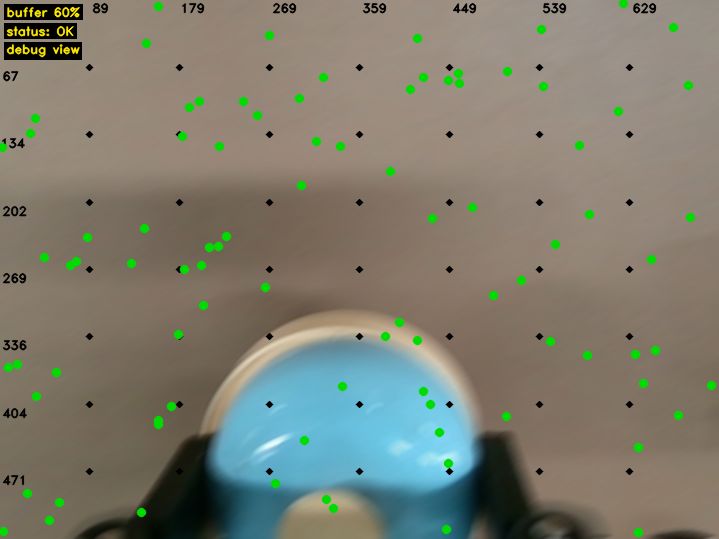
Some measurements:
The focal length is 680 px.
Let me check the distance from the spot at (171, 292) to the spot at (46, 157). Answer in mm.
Somewhere around 64 mm.

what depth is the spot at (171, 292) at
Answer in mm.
The depth is 242 mm.

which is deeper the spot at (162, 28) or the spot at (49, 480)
I'd go with the spot at (49, 480).

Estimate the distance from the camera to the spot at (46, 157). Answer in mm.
Depth: 237 mm.

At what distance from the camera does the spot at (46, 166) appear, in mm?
Its depth is about 238 mm.

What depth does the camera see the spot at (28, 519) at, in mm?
Close to 267 mm.

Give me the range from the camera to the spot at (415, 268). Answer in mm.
233 mm.

